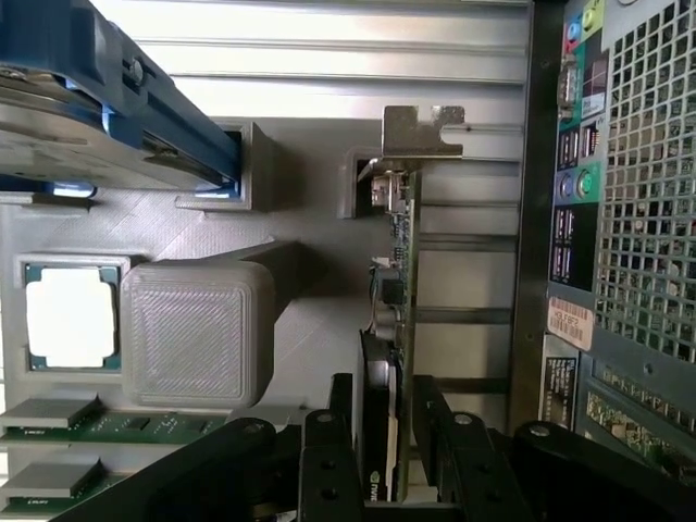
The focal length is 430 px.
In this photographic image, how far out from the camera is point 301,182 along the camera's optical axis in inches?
8.64

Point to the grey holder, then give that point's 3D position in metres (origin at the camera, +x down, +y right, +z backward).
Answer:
[201, 332], at (0.013, -0.028, -0.082)

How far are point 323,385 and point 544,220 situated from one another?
141 mm

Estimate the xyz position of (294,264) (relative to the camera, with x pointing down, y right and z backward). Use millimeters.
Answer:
(-1, -25, -201)

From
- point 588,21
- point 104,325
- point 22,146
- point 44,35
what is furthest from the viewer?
point 104,325

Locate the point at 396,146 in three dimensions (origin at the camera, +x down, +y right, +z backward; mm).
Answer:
(-27, 11, -97)

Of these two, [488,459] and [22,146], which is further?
[22,146]

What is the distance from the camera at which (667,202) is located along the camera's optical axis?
5.30 inches

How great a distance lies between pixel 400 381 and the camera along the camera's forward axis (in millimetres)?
143

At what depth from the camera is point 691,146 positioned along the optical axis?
0.126 m

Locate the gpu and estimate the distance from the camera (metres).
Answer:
[400, 272], 0.156 metres

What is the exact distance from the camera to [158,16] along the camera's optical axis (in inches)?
8.59

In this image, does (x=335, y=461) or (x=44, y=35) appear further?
(x=335, y=461)

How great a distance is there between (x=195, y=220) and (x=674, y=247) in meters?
0.202

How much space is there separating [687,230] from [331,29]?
181mm

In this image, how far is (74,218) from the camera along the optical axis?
0.722 feet

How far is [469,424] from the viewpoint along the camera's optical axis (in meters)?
0.105

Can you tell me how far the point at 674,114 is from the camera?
13.2 cm

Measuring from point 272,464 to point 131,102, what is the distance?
8.5 cm
